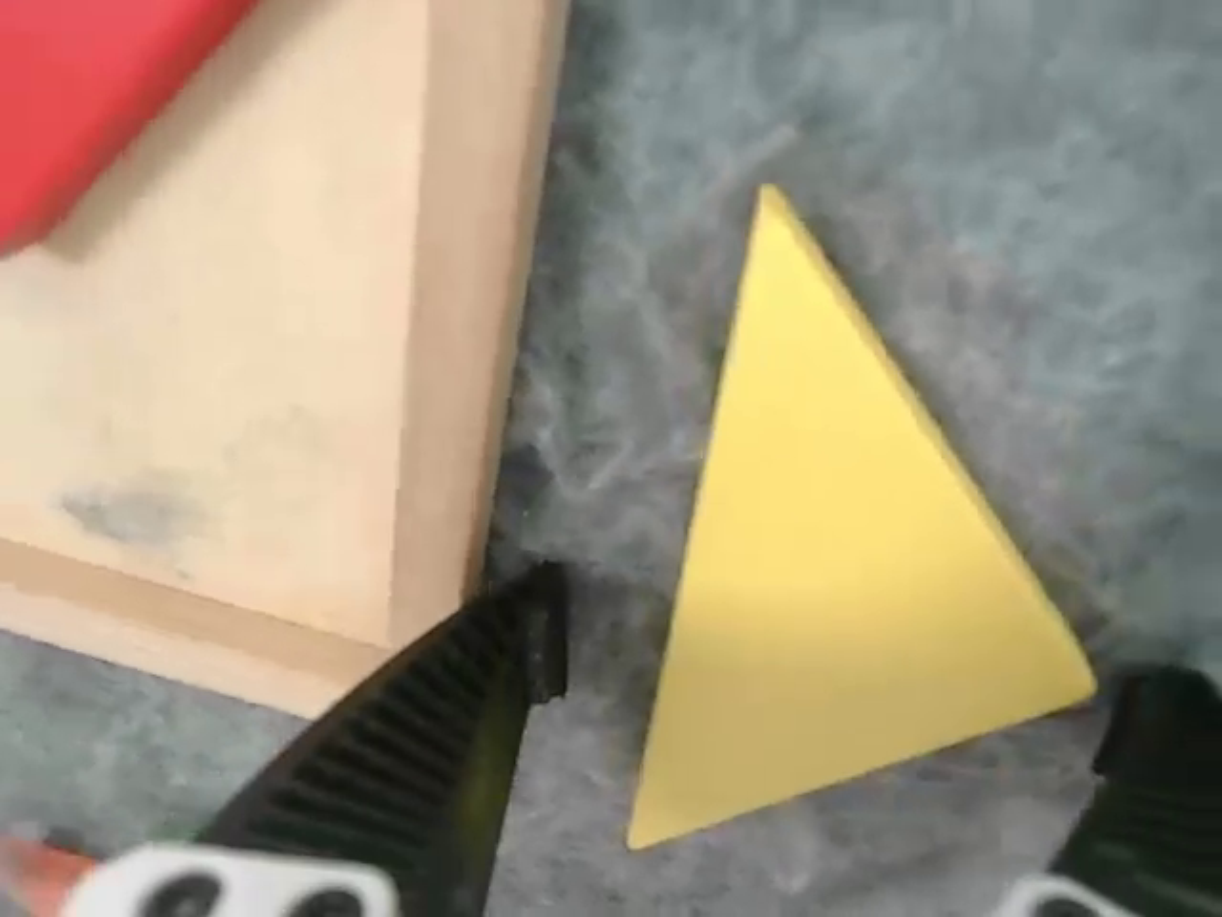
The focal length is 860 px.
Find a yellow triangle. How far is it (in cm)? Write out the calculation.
Location: (841, 516)
Edge pixels: (693, 514), (1041, 585)
Apparent size = √((1041 − 693)² + (585 − 514)²) = 355 px
Actual size ≈ 4.3 cm
Distance = focal length × actual size / apparent size = 860 × 4.3 / 355 = 10.4 cm
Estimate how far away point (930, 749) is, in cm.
12.0
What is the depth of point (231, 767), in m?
0.160
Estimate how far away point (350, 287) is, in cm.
10.3
